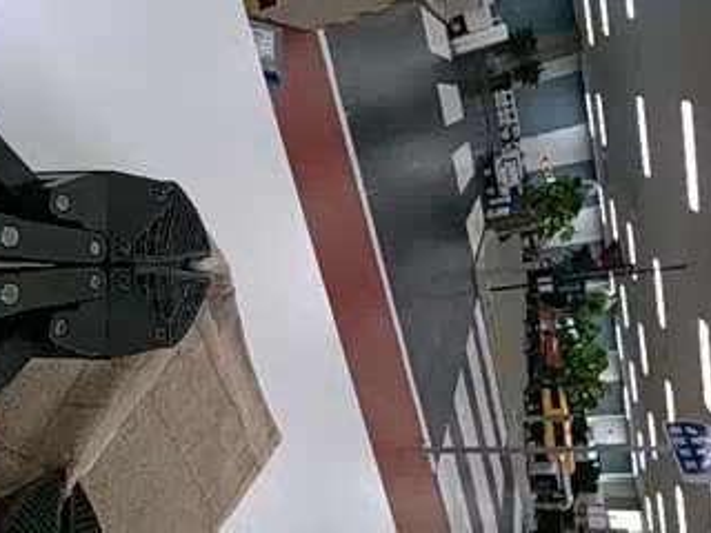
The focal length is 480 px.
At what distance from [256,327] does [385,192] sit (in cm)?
314.2

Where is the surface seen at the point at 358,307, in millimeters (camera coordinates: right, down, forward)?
(20, 230, 2697)

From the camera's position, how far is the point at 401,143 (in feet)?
13.463

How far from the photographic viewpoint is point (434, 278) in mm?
4479

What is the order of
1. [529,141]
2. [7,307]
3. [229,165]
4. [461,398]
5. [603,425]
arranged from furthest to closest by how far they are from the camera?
[529,141]
[603,425]
[461,398]
[229,165]
[7,307]

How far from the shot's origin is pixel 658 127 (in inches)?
252.16

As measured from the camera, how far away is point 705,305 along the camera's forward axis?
5.514 m

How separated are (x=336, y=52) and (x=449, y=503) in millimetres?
3358

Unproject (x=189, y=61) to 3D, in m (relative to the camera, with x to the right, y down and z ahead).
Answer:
(-0.133, -0.165, 0.387)

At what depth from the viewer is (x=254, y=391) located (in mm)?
391

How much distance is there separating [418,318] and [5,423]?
3666mm

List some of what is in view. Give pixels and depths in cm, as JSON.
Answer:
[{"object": "towel", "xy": [174, 434], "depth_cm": 31.1}]

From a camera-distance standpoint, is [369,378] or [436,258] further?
[436,258]

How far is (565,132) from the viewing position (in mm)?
12960

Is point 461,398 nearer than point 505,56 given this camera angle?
Yes

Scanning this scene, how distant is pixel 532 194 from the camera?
29.059ft

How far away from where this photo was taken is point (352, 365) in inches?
98.98

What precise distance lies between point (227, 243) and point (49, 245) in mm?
261
